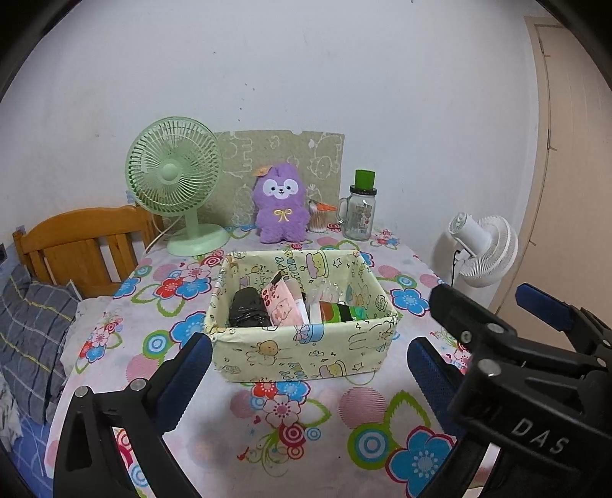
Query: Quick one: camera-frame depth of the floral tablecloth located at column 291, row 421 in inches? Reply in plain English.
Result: The range from the camera to the floral tablecloth located at column 291, row 421 is 8.5 inches.
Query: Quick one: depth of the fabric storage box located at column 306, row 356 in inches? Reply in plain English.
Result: The range from the camera to the fabric storage box located at column 306, row 356 is 9.0 inches.
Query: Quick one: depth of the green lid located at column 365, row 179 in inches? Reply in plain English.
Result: The range from the camera to the green lid located at column 365, row 179 is 21.8 inches.
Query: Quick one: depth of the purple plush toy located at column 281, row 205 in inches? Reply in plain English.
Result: The range from the camera to the purple plush toy located at column 281, row 205 is 22.3 inches.
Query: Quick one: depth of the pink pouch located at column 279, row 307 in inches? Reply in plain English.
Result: The range from the camera to the pink pouch located at column 279, row 307 is 10.8 inches.
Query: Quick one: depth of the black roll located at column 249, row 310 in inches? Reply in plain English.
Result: The range from the camera to the black roll located at column 249, row 310 is 10.6 inches.
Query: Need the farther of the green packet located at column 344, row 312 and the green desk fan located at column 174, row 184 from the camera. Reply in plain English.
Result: Given the green packet located at column 344, row 312 and the green desk fan located at column 174, row 184, the farther one from the lens is the green desk fan.
